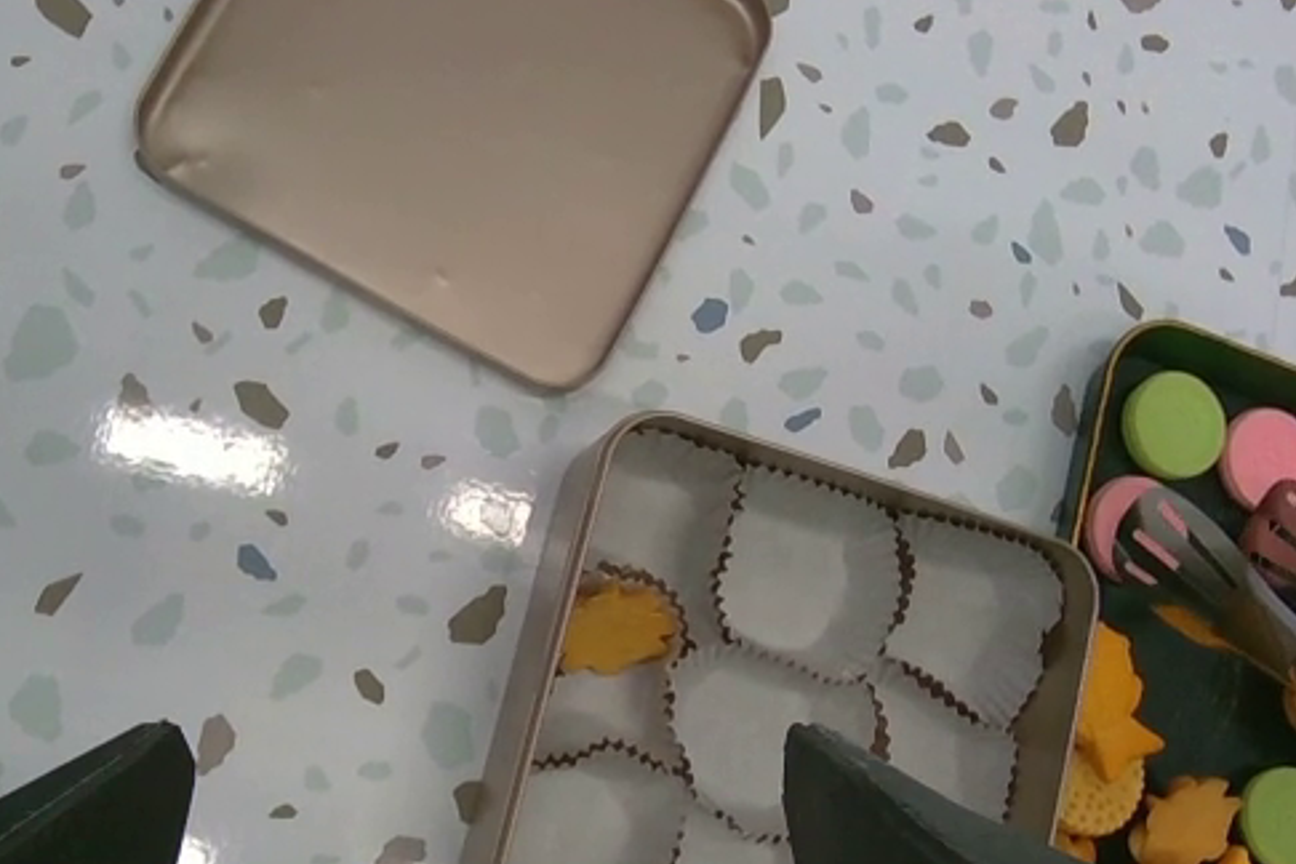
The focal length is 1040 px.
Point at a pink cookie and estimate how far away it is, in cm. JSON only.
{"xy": [1273, 449], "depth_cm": 43.0}
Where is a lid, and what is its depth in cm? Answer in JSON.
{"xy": [473, 116], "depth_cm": 38.3}
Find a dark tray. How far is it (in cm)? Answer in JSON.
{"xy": [1212, 708], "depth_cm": 42.4}
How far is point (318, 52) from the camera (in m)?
0.37
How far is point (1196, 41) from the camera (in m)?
0.45
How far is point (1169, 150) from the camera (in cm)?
44.5
